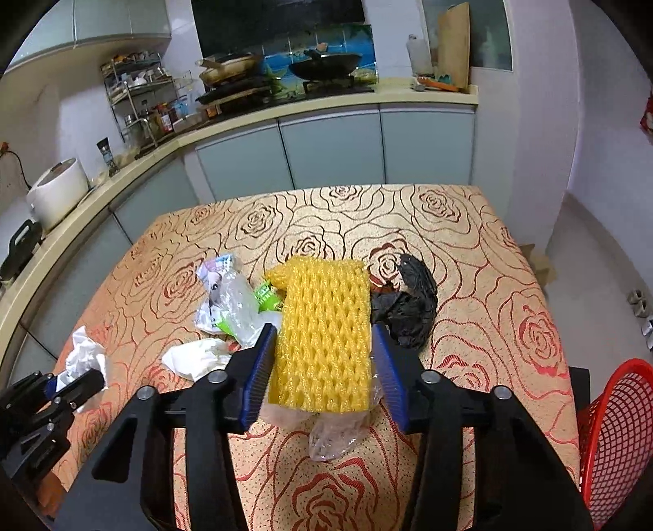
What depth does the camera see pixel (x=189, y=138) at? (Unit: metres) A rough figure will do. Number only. 0.80
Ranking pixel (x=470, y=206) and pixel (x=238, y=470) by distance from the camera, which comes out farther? pixel (x=470, y=206)
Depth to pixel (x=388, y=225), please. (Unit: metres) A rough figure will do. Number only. 0.30
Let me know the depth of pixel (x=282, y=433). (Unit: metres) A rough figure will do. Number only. 0.15
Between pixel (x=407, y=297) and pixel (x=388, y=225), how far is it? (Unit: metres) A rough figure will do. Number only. 0.18
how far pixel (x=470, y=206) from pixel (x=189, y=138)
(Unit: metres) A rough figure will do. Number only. 0.99
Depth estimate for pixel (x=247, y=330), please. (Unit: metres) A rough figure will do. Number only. 0.15
